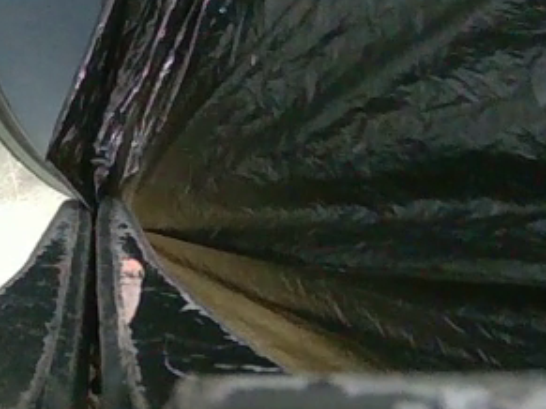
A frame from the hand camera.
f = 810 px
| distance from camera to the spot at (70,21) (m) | 0.202 |
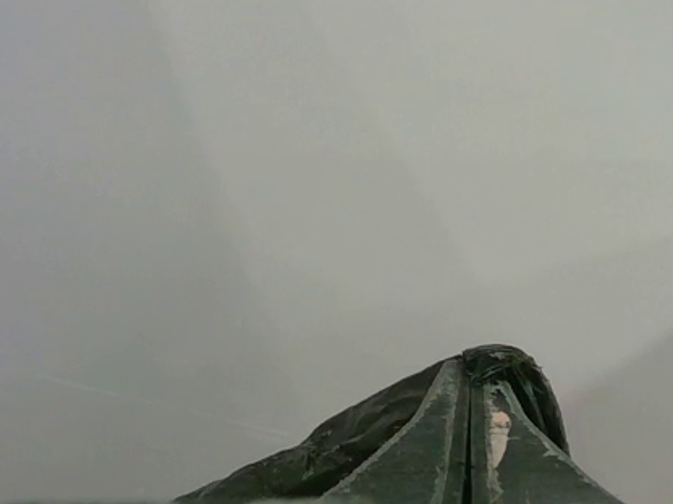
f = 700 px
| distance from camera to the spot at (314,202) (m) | 0.797 |
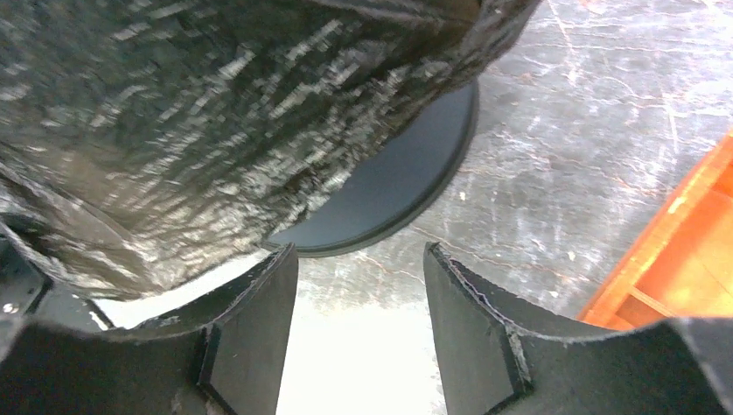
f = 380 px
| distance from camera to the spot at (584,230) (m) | 0.217 |
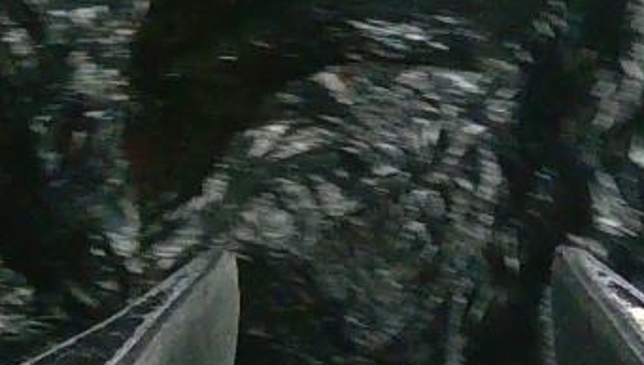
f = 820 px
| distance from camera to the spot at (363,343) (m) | 0.217 |
